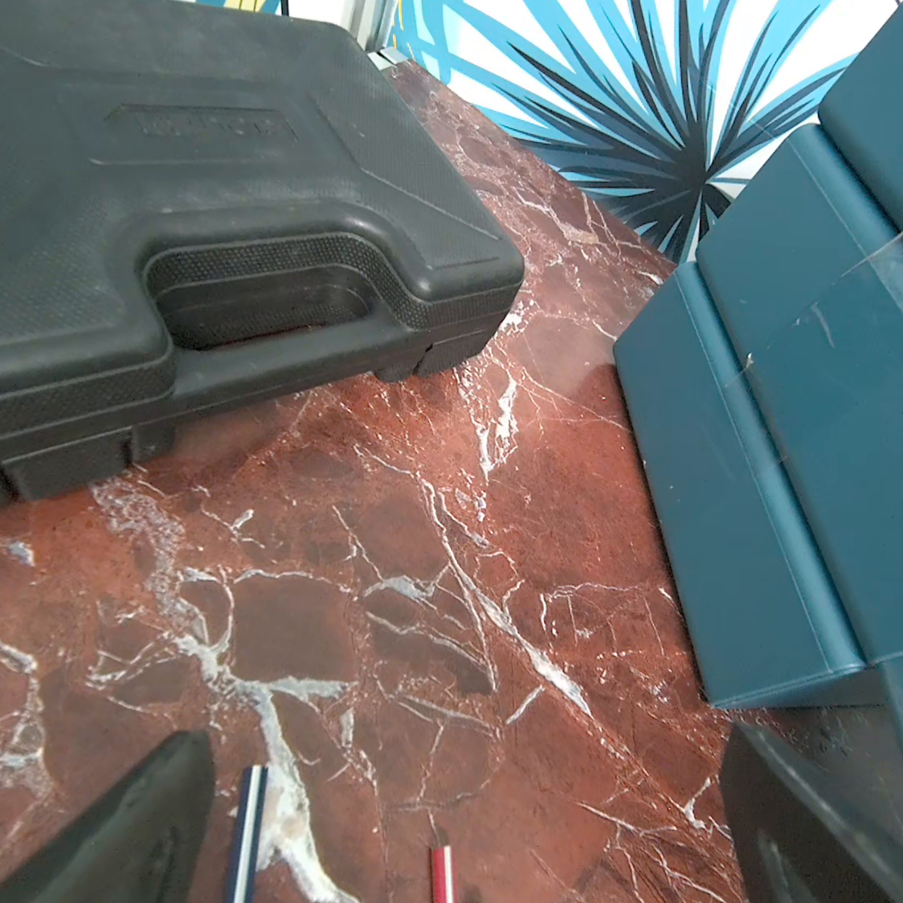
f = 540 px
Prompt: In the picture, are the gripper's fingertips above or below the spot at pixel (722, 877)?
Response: above

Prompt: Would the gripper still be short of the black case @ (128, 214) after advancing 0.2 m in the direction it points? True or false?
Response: false

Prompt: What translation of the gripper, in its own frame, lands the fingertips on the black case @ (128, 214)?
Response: 0.108 m to the left; 0.072 m up; 0.123 m forward

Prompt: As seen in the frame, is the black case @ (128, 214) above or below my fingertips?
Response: above

